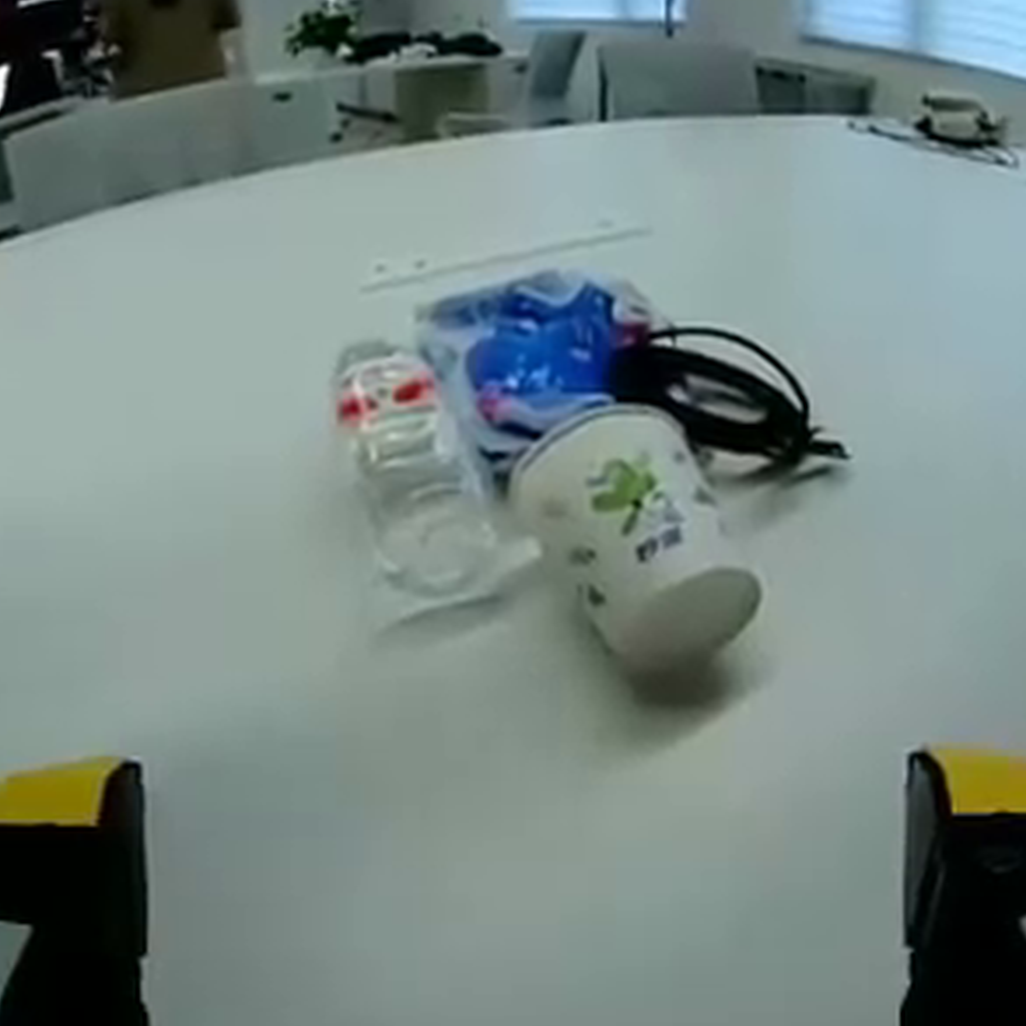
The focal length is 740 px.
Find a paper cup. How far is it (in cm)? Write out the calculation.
Location: (618, 502)
Opposite edges: (564, 425), (719, 645)
Span in the image = sqrt((719 - 564)^2 + (645 - 425)^2) = 269 px
Physical span: about 9.6 cm
Depth = focal length * physical span / span in the image = 740 * 9.6 / 269 = 26.4 cm
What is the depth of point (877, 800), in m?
0.198
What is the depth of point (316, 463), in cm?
36.7
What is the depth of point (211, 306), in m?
0.563
